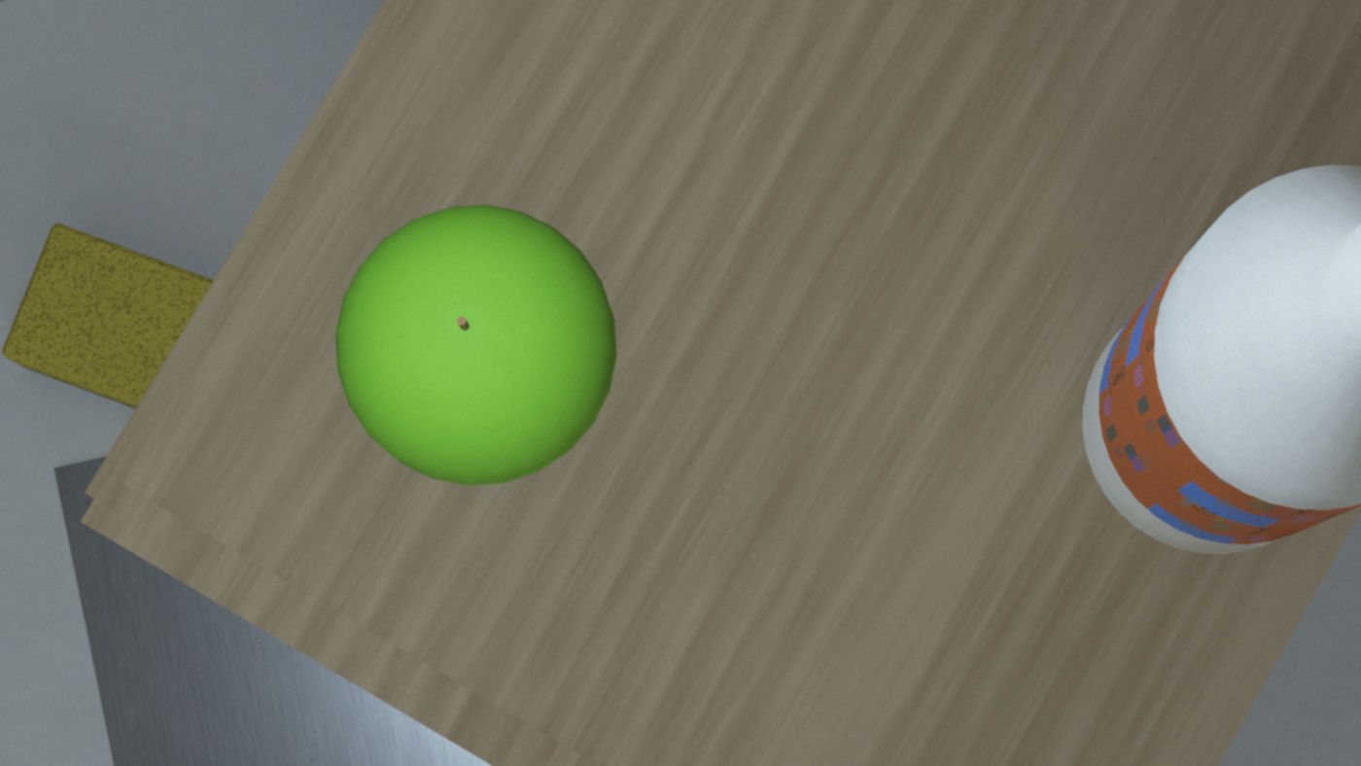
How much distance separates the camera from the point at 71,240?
130.5cm

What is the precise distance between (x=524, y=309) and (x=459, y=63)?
4.41 inches

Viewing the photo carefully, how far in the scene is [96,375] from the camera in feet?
4.256

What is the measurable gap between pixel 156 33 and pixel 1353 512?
69.2 centimetres

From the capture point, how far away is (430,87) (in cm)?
87.2

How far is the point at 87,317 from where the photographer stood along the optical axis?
130.1 centimetres

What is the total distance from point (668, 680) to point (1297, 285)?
0.917 feet

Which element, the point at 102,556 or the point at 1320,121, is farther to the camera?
the point at 102,556

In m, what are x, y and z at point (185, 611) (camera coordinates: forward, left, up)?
(1.319, 0.221, -0.102)

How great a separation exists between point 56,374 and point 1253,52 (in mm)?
624

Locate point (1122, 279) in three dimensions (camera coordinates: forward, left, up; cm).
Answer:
(86.1, -12.8, 3.0)

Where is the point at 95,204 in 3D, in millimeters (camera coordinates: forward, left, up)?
(1344, 265, 81)

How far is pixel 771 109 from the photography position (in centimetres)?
87.0

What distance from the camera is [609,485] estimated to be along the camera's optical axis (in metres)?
0.856

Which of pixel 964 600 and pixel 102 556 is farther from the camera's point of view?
pixel 102 556

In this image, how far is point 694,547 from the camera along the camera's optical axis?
2.801ft

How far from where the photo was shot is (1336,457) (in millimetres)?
652

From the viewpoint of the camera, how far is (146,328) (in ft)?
4.263

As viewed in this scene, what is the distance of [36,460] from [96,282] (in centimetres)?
9.0

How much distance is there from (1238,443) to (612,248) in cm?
25.3

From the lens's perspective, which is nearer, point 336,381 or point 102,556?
point 336,381
